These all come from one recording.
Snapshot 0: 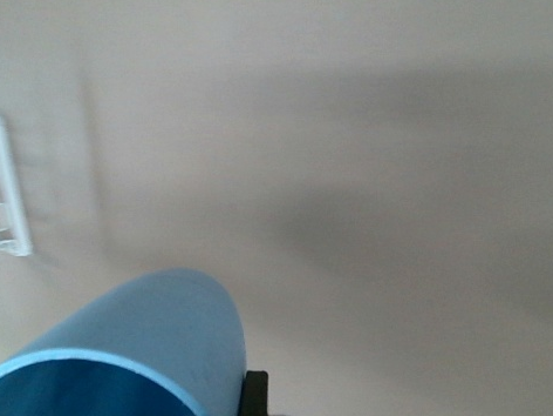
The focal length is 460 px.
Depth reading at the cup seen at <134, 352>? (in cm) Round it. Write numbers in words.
Eleven centimetres.
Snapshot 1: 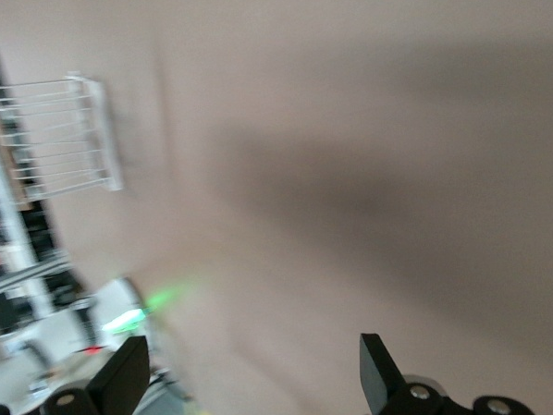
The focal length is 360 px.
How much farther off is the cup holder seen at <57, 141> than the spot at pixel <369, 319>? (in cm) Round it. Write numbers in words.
Fifty-five centimetres.
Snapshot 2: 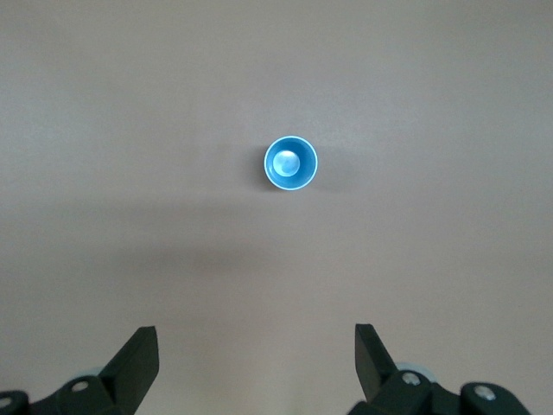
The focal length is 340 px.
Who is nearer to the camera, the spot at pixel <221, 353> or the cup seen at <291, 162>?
The cup seen at <291, 162>.
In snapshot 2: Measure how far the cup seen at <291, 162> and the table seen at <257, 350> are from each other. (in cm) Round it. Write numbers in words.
Thirty-seven centimetres.
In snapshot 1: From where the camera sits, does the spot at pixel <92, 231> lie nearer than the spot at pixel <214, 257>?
No.
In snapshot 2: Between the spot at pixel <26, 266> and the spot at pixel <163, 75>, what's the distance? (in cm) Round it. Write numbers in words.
Forty-three centimetres.
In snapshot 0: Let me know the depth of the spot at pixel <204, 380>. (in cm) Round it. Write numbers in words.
Twelve centimetres.
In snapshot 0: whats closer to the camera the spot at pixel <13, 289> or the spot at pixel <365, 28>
The spot at pixel <365, 28>.
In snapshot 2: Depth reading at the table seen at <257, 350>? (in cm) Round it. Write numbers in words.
Sixty-four centimetres.
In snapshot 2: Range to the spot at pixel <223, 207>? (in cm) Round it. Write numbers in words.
Sixty centimetres.
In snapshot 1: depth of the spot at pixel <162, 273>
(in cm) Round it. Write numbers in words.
Eighty centimetres.
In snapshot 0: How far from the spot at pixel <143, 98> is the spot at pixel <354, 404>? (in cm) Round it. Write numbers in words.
Thirty-nine centimetres.
